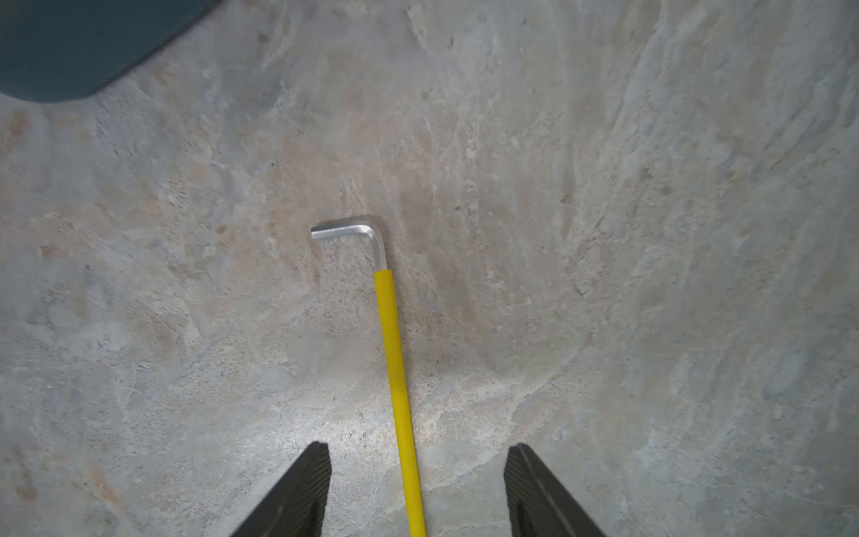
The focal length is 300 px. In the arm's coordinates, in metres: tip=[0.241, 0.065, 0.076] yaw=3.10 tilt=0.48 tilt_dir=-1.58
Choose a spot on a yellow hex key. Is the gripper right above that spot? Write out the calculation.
Yellow hex key: at (394, 348)
Spot straight below the gripper: (422, 383)
Error right in the image ≈ -0.015 m
Error up in the image ≈ 0.018 m
Image right, in the arm's axes = (cos(yaw), sin(yaw)) = (cos(3.10), sin(3.10)) = (-0.999, 0.042)
Image up, in the arm's axes = (-sin(yaw), cos(yaw)) = (-0.042, -0.999)
Move = error right × image right + error up × image up = -0.015 × (-0.999, 0.042) + 0.018 × (-0.042, -0.999) = (0.014, -0.019) m
Target = tip + move = (0.241, 0.065) + (0.014, -0.019) = (0.255, 0.046) m
Distance to move = √(0.014² + (-0.019)²) = 0.024 m
Lined up (within 0.02 m)? 0.024 ≥ 0.02, so no
